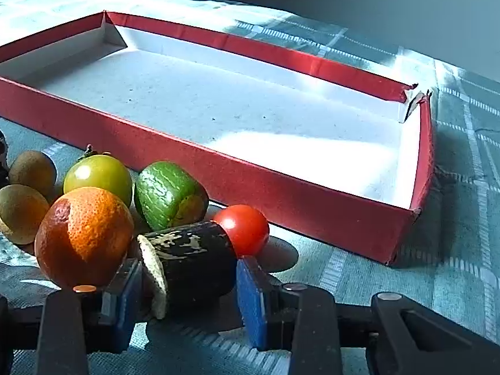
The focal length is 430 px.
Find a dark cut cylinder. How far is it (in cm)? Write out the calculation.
Location: (191, 261)
Edge pixels: (176, 226), (200, 307)
Size in pixels = √((200 − 176)² + (307 − 226)²) = 84 px
Physical size ≈ 3.2 cm
Distance = focal length × physical size / size in pixels = 430 × 3.2 / 84 = 16.4 cm
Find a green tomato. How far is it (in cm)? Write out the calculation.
Location: (98, 169)
Edge pixels: (69, 170), (133, 183)
Size in pixels = √((133 − 69)² + (183 − 170)²) = 65 px
Physical size ≈ 3.1 cm
Distance = focal length × physical size / size in pixels = 430 × 3.1 / 65 = 20.5 cm
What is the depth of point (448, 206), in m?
0.25
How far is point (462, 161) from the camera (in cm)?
30.0
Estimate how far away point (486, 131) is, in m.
0.36
